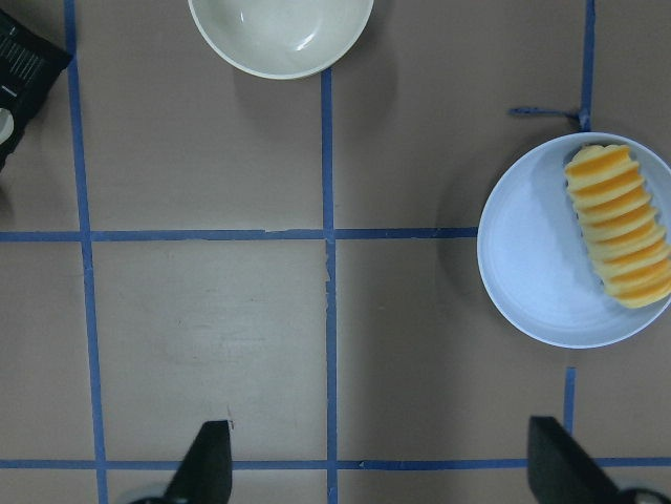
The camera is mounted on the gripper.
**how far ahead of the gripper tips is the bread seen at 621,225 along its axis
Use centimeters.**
Roughly 27.0 centimeters

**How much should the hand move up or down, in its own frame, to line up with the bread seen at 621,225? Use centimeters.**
Up: 5.4 centimeters

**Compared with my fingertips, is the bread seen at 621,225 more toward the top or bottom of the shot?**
Top

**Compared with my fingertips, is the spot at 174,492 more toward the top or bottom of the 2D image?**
Bottom

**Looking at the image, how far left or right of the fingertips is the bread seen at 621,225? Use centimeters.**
Right: 23.5 centimeters

